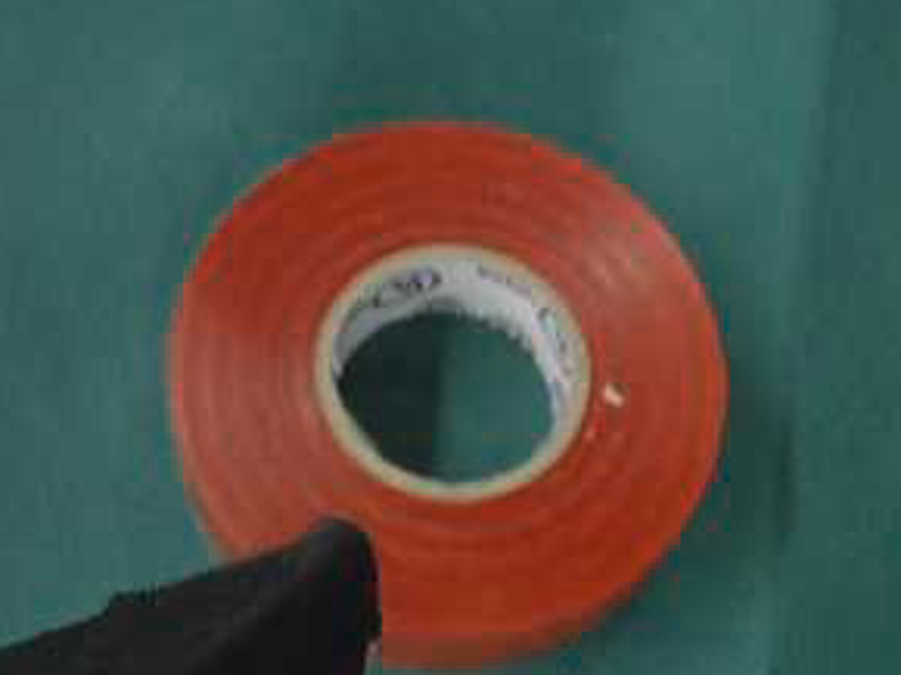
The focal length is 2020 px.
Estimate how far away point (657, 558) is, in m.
0.268
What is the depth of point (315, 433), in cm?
26.4
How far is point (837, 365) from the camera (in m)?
0.300
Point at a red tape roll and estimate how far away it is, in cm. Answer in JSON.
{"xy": [250, 390], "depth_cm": 26.4}
